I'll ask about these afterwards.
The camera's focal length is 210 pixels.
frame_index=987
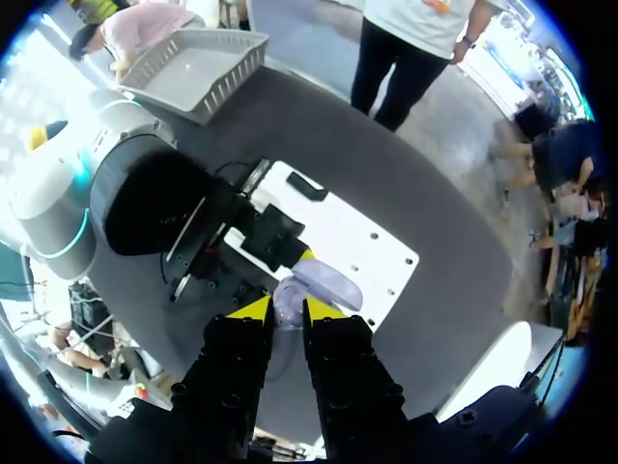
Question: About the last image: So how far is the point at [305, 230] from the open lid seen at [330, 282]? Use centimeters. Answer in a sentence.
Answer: That's roughly 20.1 centimetres.

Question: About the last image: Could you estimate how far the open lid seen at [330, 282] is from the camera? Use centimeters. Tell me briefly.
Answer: Close to 11.1 centimetres.

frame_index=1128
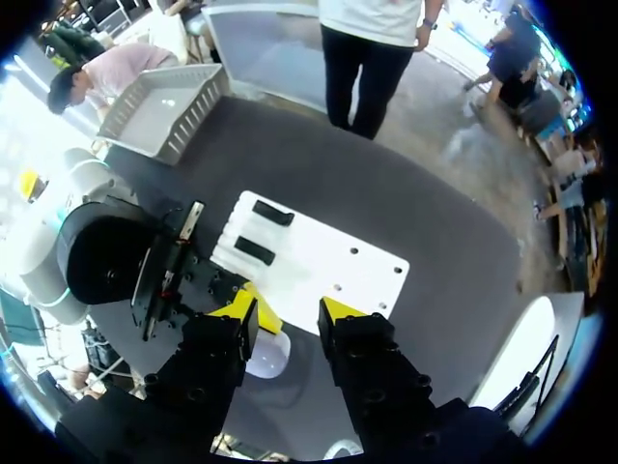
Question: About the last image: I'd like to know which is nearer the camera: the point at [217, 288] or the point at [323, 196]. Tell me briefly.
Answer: The point at [217, 288], it seems.

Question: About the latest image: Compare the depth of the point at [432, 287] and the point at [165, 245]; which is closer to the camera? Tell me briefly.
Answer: The point at [165, 245], I think.

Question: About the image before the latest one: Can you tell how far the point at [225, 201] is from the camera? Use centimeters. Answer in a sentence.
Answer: I'd say 13.2 centimetres.

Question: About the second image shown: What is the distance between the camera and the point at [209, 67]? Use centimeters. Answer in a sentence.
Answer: Its depth is about 31.4 centimetres.

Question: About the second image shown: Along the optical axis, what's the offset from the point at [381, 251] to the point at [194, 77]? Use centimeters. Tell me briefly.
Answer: By about 5.4 centimetres.

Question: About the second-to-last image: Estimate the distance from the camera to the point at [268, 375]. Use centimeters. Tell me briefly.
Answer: Depth: 29.4 centimetres.

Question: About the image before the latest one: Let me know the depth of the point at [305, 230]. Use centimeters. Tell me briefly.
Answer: Estimated at 31.0 centimetres.

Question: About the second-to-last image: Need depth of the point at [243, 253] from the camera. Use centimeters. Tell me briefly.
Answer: Roughly 31.1 centimetres.

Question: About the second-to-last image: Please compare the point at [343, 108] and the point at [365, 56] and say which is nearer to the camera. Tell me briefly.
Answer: Closer: the point at [343, 108]

